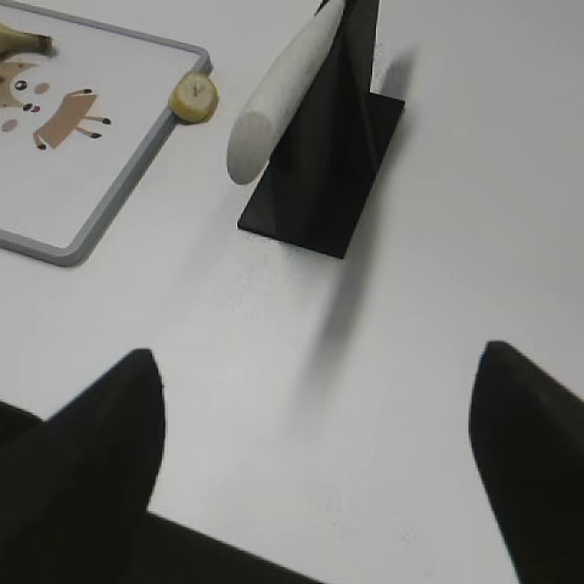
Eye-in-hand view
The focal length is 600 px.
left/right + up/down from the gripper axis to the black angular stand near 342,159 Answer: Right: 2.2 centimetres, down: 3.4 centimetres
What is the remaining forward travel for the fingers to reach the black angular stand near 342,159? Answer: 32.8 centimetres
